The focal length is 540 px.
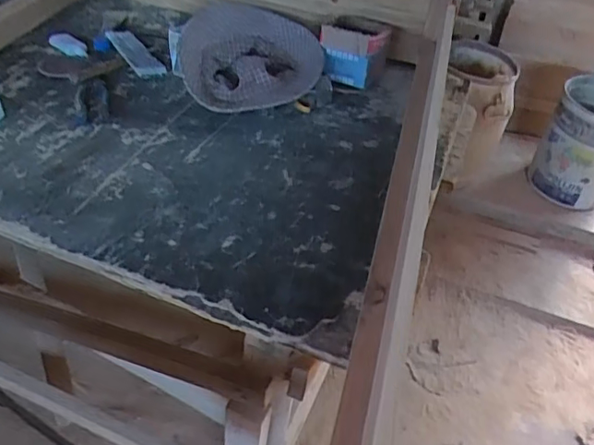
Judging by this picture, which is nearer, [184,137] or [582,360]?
[184,137]

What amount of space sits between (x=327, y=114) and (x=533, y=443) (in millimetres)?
940

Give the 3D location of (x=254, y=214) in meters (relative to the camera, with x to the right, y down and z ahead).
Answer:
(-0.062, -0.012, 0.802)

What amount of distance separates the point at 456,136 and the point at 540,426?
803 mm

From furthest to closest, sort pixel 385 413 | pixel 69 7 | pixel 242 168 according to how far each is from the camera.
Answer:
pixel 69 7 → pixel 242 168 → pixel 385 413

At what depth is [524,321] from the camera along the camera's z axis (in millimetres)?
1551

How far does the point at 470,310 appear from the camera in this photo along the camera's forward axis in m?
1.561

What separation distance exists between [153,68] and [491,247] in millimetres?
1172

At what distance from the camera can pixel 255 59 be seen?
1.042 metres

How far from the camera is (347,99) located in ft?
3.490

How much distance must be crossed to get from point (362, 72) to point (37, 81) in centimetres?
60.1

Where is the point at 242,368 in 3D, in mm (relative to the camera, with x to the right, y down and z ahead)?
(-76, 202, 769)

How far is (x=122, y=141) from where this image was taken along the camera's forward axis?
0.901m

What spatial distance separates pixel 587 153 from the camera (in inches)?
64.36

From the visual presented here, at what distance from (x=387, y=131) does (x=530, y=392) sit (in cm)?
84.2

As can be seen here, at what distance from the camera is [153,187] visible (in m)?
0.826

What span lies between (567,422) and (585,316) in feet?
1.152

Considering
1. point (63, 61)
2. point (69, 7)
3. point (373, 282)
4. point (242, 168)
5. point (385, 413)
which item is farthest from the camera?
point (69, 7)

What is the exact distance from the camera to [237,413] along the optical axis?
79.6 centimetres

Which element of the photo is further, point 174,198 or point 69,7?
point 69,7

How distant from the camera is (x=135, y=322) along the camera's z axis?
4.410 feet

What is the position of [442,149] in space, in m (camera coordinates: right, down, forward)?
(0.259, -0.131, 0.952)

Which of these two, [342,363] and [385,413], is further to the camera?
[342,363]
